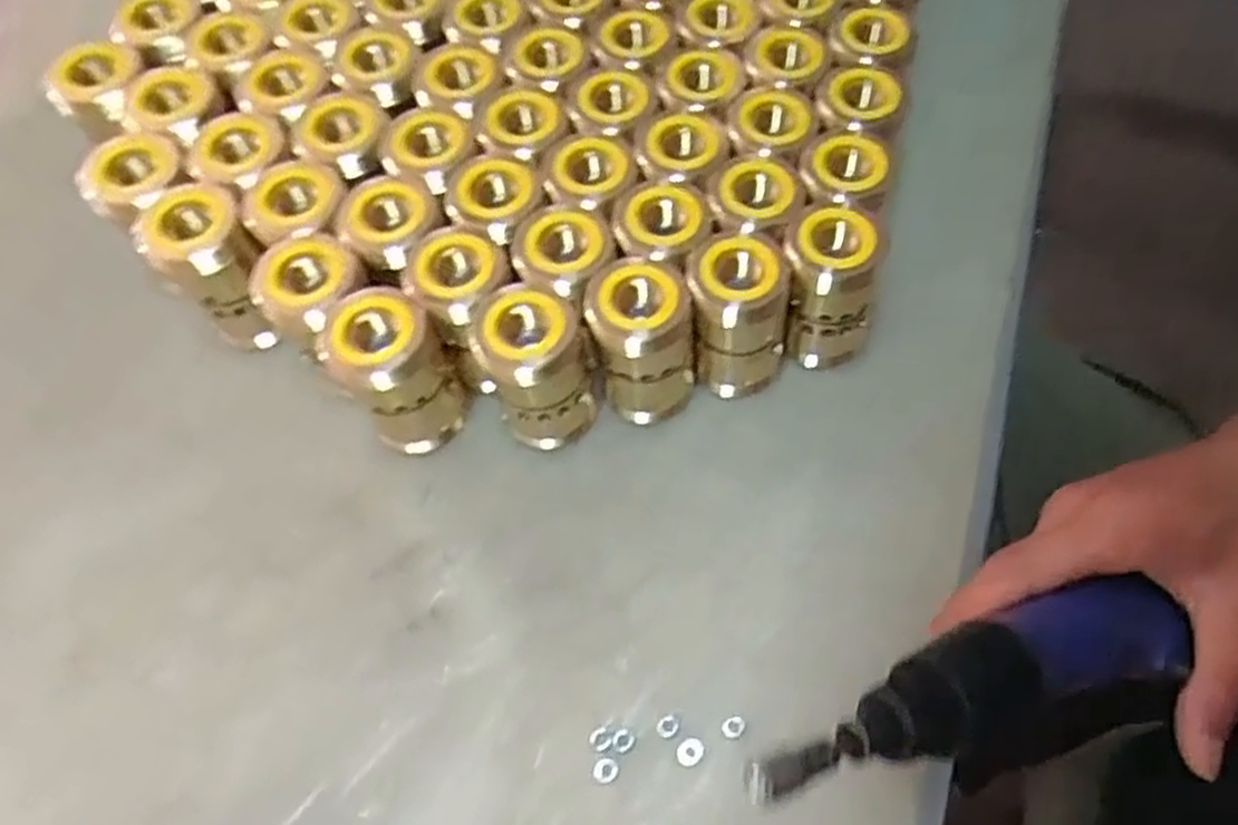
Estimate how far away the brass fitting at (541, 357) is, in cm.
37.4
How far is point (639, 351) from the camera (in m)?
0.360
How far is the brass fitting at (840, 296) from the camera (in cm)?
39.4
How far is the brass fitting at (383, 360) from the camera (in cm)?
37.6
